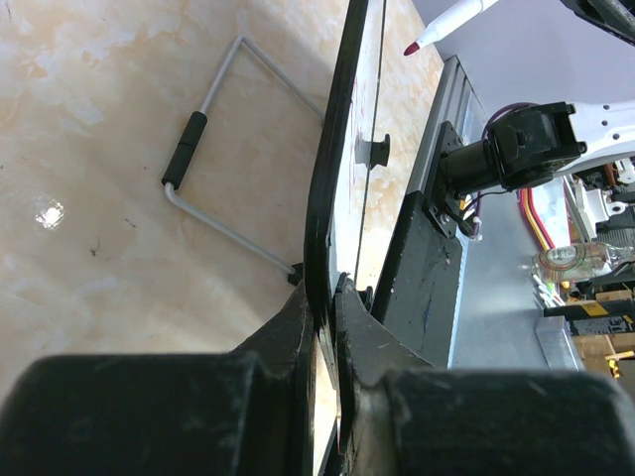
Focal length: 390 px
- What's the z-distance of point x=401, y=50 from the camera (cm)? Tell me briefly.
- Approximately 52.8 centimeters.
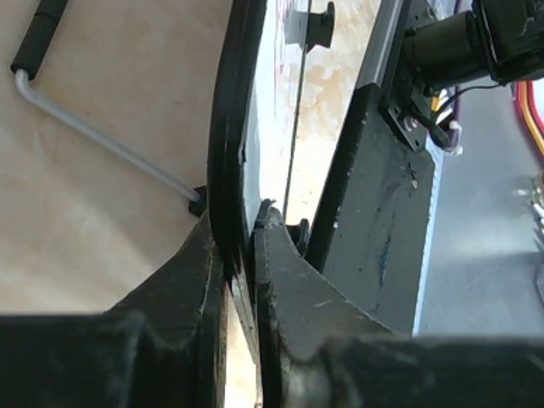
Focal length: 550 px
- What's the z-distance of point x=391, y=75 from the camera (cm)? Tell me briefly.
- Approximately 47.3 centimeters.
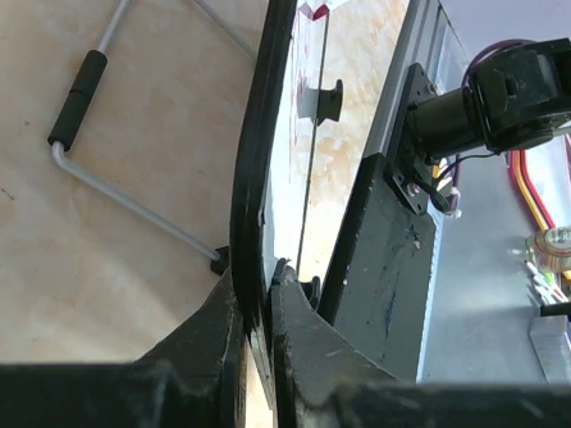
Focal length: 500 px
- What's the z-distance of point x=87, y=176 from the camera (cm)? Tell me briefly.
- Approximately 21.9 centimeters.
